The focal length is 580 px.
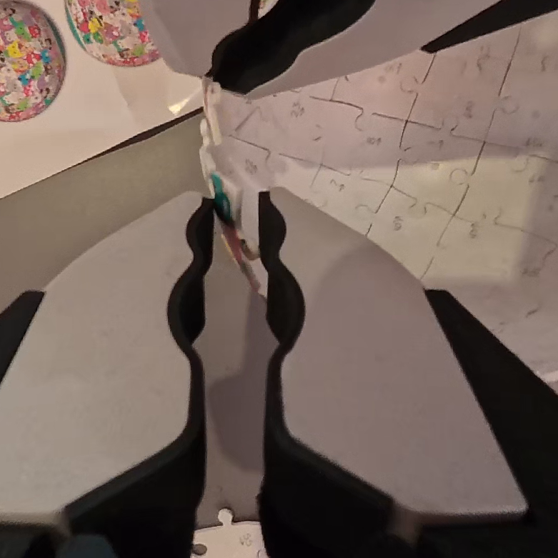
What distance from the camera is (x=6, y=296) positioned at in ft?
0.718

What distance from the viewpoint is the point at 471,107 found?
20.4 centimetres

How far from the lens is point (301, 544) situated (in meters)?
0.231

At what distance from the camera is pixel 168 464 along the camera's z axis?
69 millimetres

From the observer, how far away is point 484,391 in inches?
3.15

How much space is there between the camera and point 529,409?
78 millimetres

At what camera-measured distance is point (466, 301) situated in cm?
19.4

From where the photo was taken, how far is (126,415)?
74 millimetres

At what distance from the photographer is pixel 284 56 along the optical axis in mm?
121
